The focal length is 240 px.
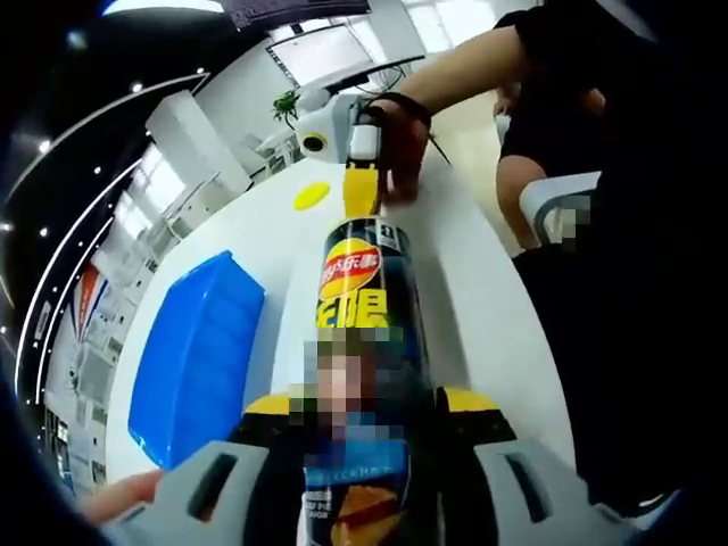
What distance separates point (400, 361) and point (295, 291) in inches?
7.24

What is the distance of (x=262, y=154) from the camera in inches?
74.26

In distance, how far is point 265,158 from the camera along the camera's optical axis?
193.6cm

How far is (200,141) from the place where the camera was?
107.41 inches

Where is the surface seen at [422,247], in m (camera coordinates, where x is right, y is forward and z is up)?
(0.046, 0.220, 0.028)

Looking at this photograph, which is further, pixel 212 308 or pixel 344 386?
pixel 212 308

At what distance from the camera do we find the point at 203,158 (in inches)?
113.62

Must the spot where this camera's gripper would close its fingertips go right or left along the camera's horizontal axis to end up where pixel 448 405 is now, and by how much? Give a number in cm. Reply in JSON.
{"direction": "right", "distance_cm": 3.4}

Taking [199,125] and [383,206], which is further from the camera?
[199,125]

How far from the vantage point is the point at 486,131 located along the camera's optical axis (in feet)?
6.423

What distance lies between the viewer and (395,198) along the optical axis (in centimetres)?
27.7

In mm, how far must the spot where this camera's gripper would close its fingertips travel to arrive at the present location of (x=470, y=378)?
67

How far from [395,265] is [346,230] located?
37mm

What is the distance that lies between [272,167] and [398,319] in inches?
98.57

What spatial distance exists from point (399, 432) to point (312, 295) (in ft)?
0.595

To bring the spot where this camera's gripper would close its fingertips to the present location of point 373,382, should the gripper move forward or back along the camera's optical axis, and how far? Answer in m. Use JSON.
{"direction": "back", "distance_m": 0.035}

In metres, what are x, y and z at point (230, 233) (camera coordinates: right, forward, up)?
(-0.331, 0.481, 0.101)

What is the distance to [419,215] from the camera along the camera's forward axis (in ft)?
0.822

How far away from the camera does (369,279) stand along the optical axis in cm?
11.9

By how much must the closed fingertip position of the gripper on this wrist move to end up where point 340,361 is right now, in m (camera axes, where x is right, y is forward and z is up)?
(-0.011, -0.030, 0.016)

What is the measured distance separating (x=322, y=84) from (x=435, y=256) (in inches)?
25.27

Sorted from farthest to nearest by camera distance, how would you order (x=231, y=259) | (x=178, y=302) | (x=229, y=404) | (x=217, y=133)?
1. (x=217, y=133)
2. (x=178, y=302)
3. (x=231, y=259)
4. (x=229, y=404)

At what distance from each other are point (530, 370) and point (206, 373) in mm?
247

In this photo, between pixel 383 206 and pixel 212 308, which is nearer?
pixel 212 308

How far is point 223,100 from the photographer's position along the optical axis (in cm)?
293.4

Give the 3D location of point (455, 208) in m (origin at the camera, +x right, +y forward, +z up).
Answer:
(0.087, 0.235, 0.072)

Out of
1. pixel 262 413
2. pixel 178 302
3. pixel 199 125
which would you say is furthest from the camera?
pixel 199 125
